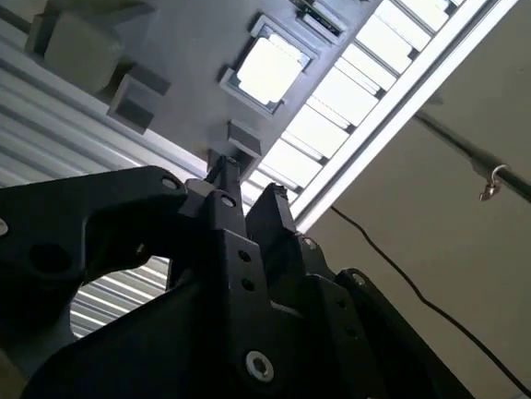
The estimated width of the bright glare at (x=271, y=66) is 0.042 m.
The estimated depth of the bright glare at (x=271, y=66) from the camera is 0.291 m.
